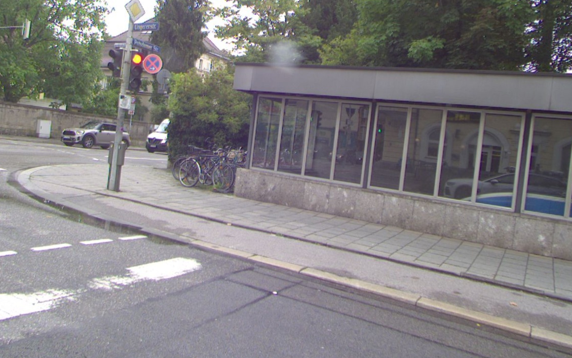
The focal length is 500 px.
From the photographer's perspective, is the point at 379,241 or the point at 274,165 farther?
the point at 274,165

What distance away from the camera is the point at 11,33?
2905 cm

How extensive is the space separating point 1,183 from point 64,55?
24507 mm

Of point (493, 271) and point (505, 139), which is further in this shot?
point (505, 139)

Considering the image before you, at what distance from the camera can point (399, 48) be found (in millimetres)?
12330

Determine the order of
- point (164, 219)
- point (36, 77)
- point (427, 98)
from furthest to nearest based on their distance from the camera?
point (36, 77) > point (427, 98) > point (164, 219)

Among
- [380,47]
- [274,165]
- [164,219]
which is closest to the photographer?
[164,219]

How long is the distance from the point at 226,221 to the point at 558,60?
10602 millimetres

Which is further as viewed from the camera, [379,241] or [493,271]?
[379,241]

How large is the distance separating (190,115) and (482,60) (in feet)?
31.4

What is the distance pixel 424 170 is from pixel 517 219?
4.80 m

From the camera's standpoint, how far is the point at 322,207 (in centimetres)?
1103

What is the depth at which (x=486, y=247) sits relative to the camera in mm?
9406

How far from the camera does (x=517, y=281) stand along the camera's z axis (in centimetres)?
719

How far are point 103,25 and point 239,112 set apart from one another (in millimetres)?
20130

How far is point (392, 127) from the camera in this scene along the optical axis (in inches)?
565

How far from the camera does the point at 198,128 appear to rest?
57.4 feet

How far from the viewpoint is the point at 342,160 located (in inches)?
589

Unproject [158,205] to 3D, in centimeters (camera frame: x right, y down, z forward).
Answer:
(-249, 49, 967)

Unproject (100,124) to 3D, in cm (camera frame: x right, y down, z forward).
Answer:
(-1127, -317, 2946)

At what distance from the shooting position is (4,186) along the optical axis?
977 centimetres

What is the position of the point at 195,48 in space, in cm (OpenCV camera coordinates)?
(-867, -1204, 4685)

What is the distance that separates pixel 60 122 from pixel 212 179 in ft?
78.5
